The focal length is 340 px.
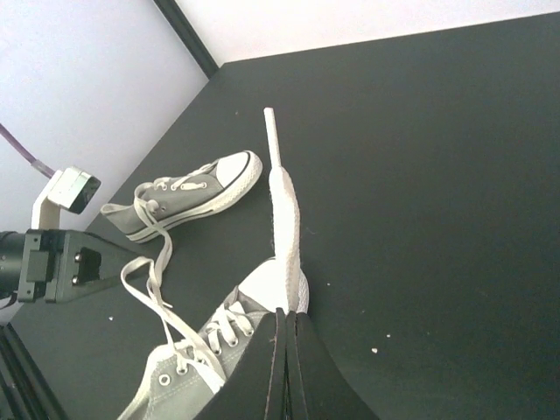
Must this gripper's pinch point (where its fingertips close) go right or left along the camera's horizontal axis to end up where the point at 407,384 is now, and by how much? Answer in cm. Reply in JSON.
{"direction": "right", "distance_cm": 10.0}

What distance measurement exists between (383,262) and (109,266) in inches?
10.76

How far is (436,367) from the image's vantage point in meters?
0.265

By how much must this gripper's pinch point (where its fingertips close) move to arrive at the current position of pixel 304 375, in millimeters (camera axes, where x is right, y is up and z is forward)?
(2, 3, -34)

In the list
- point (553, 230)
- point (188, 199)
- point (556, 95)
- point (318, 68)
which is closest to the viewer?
point (553, 230)

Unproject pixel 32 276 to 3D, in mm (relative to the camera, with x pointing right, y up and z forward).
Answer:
(-214, -58, 297)

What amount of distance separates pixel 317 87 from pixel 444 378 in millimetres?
469

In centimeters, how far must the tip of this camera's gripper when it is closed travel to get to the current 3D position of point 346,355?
23.4

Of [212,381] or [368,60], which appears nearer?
[212,381]

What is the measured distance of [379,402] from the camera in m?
0.269

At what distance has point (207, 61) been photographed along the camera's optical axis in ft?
2.768

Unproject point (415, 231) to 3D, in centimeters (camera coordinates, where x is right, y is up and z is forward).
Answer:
(13.9, -2.0, 34.1)

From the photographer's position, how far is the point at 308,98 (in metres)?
0.573

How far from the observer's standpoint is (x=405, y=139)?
41.9 cm

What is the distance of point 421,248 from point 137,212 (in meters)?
0.381

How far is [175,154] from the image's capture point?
2.220ft

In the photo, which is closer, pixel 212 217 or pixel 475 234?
pixel 475 234

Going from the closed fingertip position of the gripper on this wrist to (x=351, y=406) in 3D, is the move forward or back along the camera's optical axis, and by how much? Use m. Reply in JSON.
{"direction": "back", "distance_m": 0.042}

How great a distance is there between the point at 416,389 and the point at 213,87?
0.723 metres

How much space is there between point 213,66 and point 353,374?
0.789m

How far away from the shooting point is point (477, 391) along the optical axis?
24.4cm

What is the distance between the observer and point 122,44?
704 millimetres

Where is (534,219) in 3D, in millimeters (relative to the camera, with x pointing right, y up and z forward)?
(225, -7, 295)

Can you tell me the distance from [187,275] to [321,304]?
0.656ft

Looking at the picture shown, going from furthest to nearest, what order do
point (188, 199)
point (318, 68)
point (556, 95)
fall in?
1. point (318, 68)
2. point (188, 199)
3. point (556, 95)

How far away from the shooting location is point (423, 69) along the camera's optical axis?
0.479m
